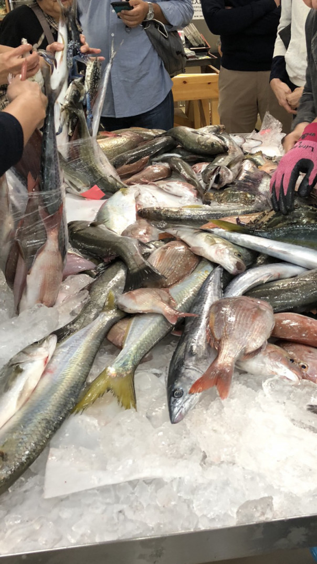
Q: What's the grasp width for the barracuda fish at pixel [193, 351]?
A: 85 mm
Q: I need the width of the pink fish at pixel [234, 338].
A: 120 mm
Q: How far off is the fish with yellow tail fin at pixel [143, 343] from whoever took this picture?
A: 1226 mm
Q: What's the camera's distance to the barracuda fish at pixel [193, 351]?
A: 1198 mm
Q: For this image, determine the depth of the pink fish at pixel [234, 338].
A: 1169 mm
